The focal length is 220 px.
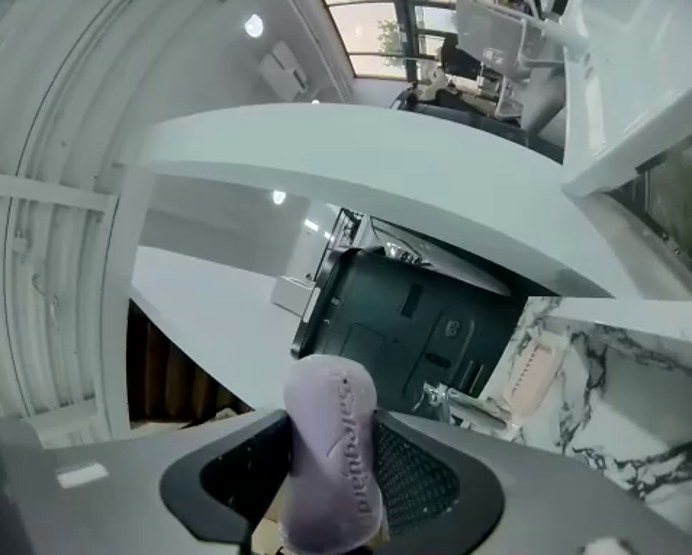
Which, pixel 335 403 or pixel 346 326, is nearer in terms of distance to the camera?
pixel 335 403

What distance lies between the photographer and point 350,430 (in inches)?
3.16

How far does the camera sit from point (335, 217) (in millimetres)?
5935

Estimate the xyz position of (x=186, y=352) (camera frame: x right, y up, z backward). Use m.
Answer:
(-0.794, -0.352, -0.891)

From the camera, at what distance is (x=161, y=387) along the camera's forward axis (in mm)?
1524

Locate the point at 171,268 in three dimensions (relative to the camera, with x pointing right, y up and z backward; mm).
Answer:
(-1692, 139, -1801)

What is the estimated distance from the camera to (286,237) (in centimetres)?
577.2

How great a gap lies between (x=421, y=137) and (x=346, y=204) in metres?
0.284

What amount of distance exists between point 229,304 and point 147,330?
751 millimetres

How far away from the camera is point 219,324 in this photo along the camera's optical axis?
1.188 meters

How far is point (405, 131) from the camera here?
0.431 metres

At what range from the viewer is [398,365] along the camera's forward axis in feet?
2.211

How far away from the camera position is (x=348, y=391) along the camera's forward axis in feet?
0.292

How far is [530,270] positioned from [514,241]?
0.178 metres

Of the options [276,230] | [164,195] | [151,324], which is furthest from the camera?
[276,230]

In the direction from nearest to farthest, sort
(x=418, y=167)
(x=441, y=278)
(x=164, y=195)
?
(x=418, y=167)
(x=441, y=278)
(x=164, y=195)

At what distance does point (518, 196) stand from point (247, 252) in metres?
5.336

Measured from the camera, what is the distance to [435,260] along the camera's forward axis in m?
1.021

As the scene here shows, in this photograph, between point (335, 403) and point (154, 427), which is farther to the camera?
point (154, 427)

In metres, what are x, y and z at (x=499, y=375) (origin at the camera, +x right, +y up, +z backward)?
(0.288, -0.172, -0.336)

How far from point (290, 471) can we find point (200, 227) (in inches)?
194.65

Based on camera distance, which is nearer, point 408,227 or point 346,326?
point 408,227

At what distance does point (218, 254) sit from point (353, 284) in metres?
4.598
